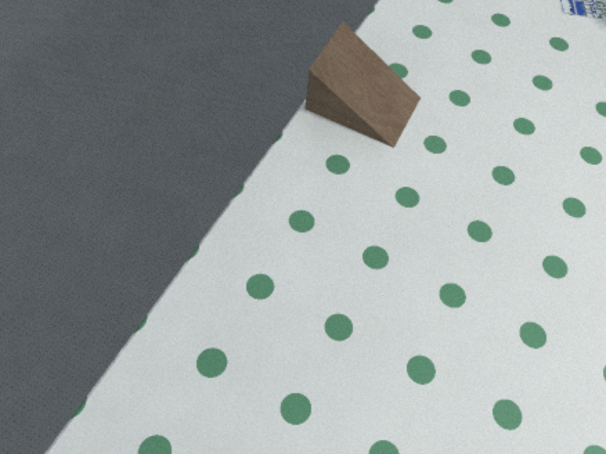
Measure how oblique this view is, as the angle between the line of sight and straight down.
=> 31 degrees.
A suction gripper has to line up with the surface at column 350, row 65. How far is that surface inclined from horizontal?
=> 28 degrees.
